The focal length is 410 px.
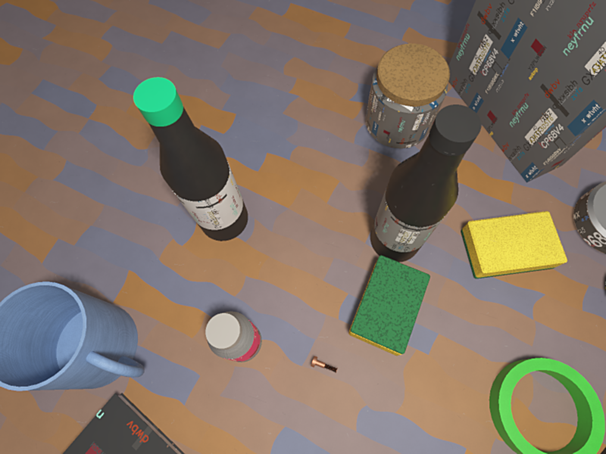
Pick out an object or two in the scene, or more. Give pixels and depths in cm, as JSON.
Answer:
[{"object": "sponge", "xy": [512, 244], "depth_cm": 44.9}, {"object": "bottle", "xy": [233, 337], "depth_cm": 35.2}, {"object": "bolt", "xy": [322, 365], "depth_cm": 42.9}]

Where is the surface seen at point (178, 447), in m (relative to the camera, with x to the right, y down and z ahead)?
(-0.126, 0.224, 0.413)

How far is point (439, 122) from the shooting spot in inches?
10.68

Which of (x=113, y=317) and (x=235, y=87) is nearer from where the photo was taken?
(x=113, y=317)

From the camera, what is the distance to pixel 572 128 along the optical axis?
1.346 ft

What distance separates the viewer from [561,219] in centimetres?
48.8

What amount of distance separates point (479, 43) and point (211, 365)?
478mm

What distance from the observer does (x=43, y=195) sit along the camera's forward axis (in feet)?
1.710

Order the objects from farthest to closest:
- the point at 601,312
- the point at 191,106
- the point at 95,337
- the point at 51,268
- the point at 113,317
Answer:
the point at 191,106 > the point at 51,268 > the point at 601,312 > the point at 113,317 > the point at 95,337

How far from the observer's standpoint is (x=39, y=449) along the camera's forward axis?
41.7cm

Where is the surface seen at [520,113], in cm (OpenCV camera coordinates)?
(24.9, -13.0, 46.7)

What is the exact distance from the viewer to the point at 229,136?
1.787 ft

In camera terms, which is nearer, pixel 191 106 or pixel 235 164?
pixel 235 164

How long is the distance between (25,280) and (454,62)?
0.599m

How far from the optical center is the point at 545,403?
1.369ft

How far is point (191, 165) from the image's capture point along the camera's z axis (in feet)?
1.123

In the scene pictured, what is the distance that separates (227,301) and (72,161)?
0.943 feet

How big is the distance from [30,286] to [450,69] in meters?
0.549
